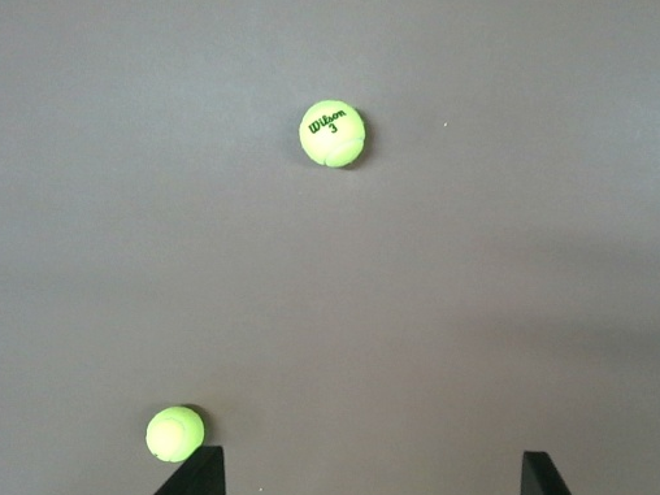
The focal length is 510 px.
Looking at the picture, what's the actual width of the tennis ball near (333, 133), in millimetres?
roughly 67 mm
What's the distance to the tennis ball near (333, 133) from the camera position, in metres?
roughly 0.513 m
